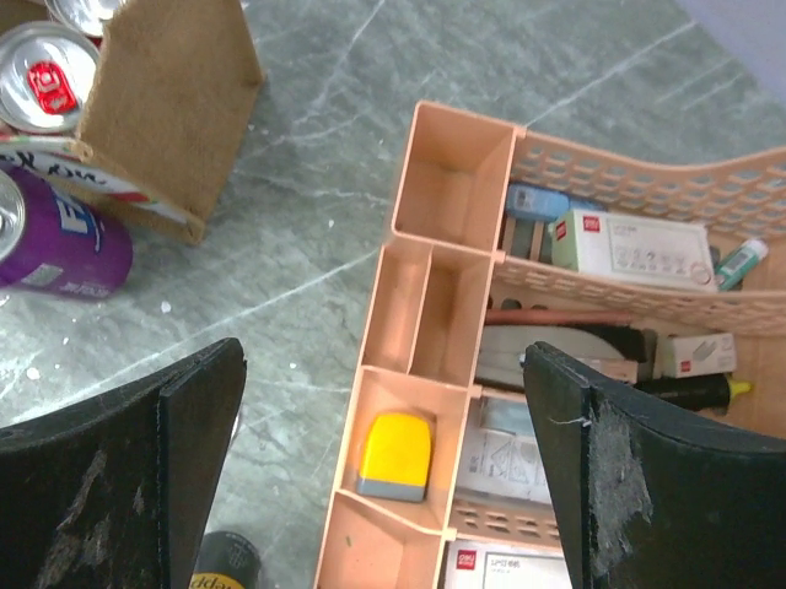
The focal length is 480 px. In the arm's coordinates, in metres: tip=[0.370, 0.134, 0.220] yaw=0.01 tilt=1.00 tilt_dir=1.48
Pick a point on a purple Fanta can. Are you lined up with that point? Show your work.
Purple Fanta can: pixel (64, 250)
Spot straight below the gripper: (360, 344)
Gap right in the image ≈ -0.159 m
Gap up in the image ≈ 0.049 m
Image right, in the arm's axes = (cos(yaw), sin(yaw)) = (cos(0.01), sin(0.01)) = (1.000, 0.010)
Image up, in the arm's axes = (-sin(yaw), cos(yaw)) = (-0.010, 1.000)
Move = gap right × image right + gap up × image up = -0.159 × (1.000, 0.010) + 0.049 × (-0.010, 1.000) = (-0.159, 0.047) m
New position = tip + move = (0.370, 0.134) + (-0.159, 0.047) = (0.211, 0.181) m
Distance to move = √((-0.159)² + 0.047²) = 0.166 m
Lined up (within 0.02 m)? 0.166 ≥ 0.02, so no
